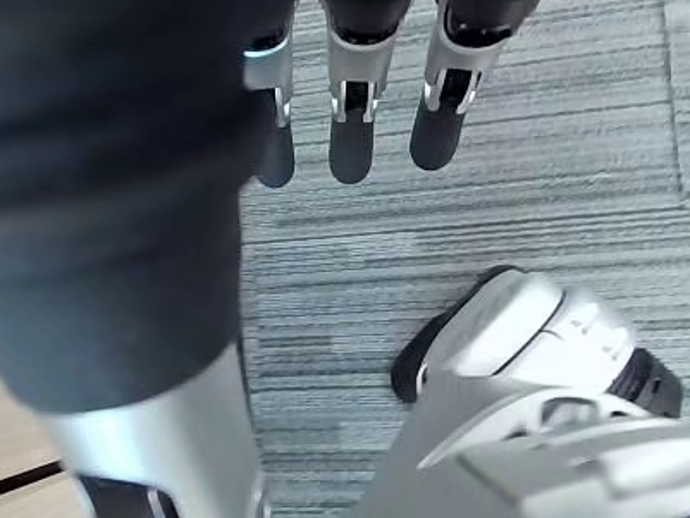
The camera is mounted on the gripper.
The distance between the camera and the spot at pixel column 284, row 59 comes out to 14.7 centimeters.
Going straight from the spot at pixel column 572, row 510 to the spot at pixel column 474, row 179 covers 52.1 centimeters.
The estimated distance from the spot at pixel column 326, row 200 to the spot at pixel column 479, row 164 is 17.8 centimeters.
